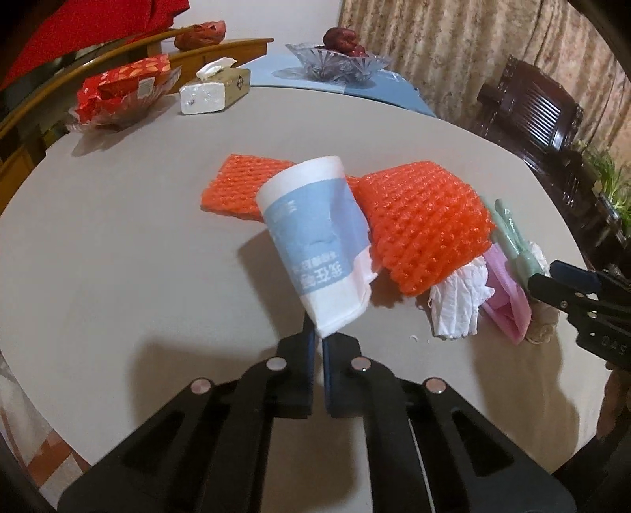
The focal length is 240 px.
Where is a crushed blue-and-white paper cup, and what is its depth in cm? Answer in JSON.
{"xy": [316, 223], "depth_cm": 10.2}
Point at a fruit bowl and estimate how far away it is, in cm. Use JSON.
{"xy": [323, 64], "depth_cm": 41.6}
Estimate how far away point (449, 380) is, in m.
0.125
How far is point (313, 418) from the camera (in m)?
0.110
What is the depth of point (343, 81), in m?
0.462
